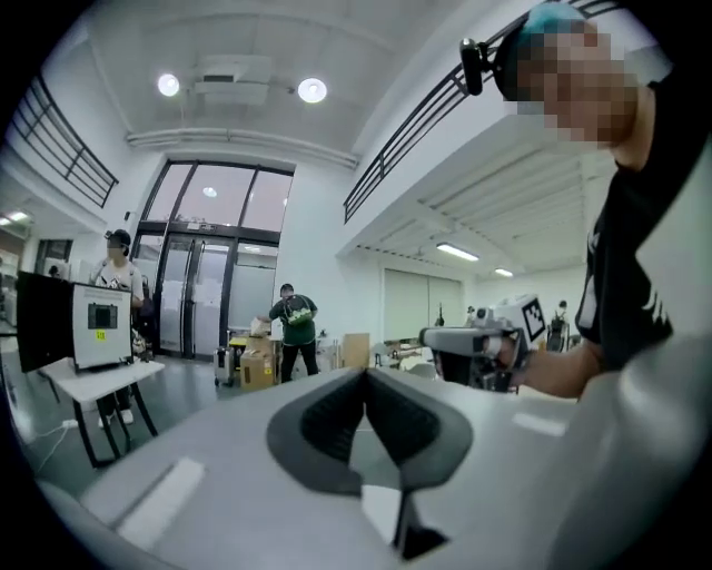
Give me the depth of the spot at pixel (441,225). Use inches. 86.3 in.
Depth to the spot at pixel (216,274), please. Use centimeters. 271.8 cm.
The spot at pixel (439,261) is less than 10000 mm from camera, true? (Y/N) Y.
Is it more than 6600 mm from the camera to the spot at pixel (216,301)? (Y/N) N.
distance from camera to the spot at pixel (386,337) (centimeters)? 396.7 cm.
